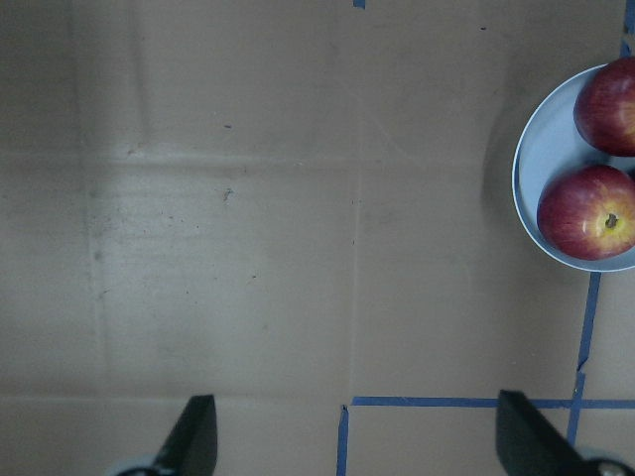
<question>Could you estimate how far point (x=138, y=257) is from the camera? Measure in cm. Leave out the unit.</question>
<answer>43.5</answer>
<question>Point (x=19, y=423) — depth? Measure in cm. Leave out the unit.</question>
<answer>46.9</answer>
<question>what is distance of point (x=340, y=458) to the camera
Measure in cm. Leave out the unit.</question>
<answer>47.9</answer>
<question>How much distance separates the camera from point (x=464, y=435)? Measure in cm. Leave out the unit.</question>
<answer>47.4</answer>
<question>Determine whether point (x=356, y=173) is located at a distance greater than 30 cm from the camera. Return a boolean.</question>
<answer>true</answer>
<question>Tell me how far it is between point (x=464, y=435) and point (x=40, y=366). Measure in cm. Leave out the unit.</question>
<answer>43.7</answer>
<question>In this picture, how far from the camera is point (x=40, y=366)? Measure in cm. Leave out the unit.</question>
<answer>45.6</answer>
<question>Checking: how far is point (x=418, y=205) from my camera right now? Measure in cm. Leave out the unit.</question>
<answer>42.7</answer>
